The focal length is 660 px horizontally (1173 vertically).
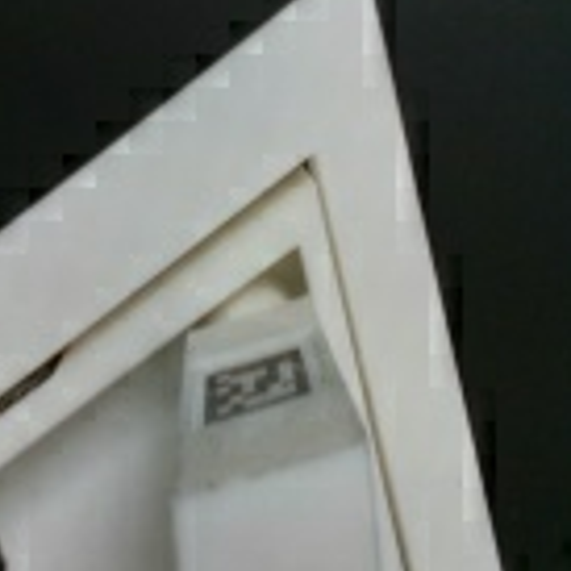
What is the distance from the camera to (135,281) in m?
0.154

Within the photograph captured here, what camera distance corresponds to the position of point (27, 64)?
174 millimetres

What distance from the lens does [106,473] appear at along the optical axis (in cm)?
18.4

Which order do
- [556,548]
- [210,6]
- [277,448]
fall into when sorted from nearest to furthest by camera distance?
[277,448] → [210,6] → [556,548]

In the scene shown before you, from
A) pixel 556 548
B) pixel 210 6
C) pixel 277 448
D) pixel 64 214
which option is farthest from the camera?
pixel 556 548

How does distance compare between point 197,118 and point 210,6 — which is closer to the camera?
point 197,118

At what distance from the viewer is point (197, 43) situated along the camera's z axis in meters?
0.178

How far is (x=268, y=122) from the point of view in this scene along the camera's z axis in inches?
6.03

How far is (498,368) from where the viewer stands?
0.194 metres

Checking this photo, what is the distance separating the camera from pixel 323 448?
0.330ft

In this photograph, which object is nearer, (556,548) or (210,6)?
(210,6)

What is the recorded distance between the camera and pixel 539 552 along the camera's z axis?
0.658 feet

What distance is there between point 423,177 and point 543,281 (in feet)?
0.127

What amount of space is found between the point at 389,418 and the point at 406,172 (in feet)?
0.110

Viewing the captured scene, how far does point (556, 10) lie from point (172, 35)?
0.344 feet

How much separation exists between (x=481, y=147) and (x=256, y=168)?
0.229 feet

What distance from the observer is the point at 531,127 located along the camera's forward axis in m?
0.188

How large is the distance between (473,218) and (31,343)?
12.0cm

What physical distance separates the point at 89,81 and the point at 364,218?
78 millimetres

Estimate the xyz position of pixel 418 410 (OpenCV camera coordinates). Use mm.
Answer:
(32, 17, 163)

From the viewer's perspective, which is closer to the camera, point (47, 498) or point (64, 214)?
point (64, 214)

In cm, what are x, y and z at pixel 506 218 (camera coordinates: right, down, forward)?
(6.2, -1.1, 19.0)

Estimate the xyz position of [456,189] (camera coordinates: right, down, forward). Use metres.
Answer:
(0.048, -0.015, 0.188)
